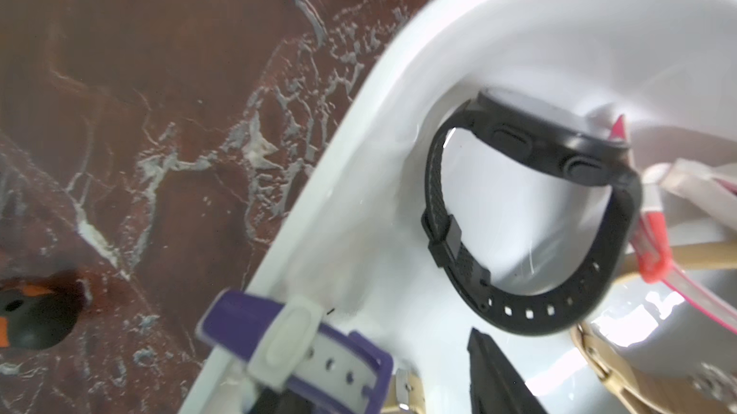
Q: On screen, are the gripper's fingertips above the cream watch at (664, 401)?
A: yes
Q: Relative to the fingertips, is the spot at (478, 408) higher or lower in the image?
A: lower
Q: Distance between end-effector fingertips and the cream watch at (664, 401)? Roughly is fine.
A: roughly 10 centimeters
